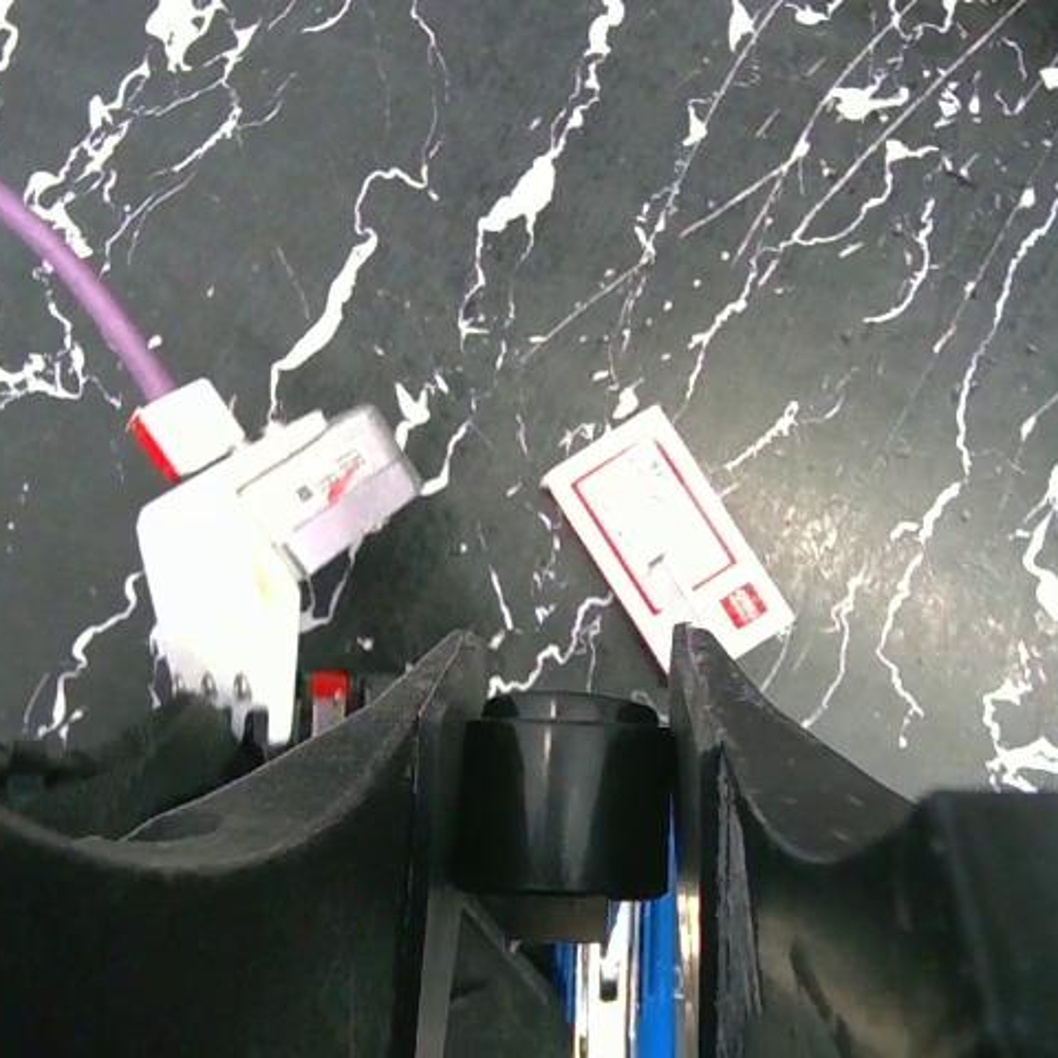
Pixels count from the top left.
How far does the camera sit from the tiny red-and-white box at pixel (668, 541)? That's 25.6 centimetres.
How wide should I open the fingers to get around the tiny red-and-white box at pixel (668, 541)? About 3.6 centimetres across.
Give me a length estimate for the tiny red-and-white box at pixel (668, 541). My estimate is 6.8 centimetres.
